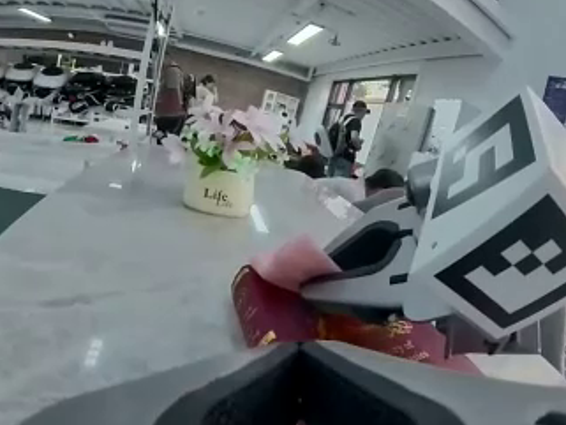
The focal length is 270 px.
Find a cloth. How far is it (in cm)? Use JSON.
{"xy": [295, 261], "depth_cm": 19.7}
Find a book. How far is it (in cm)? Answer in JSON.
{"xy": [316, 328], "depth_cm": 18.9}
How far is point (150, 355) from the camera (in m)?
0.173
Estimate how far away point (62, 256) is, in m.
0.232
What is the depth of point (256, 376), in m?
0.075
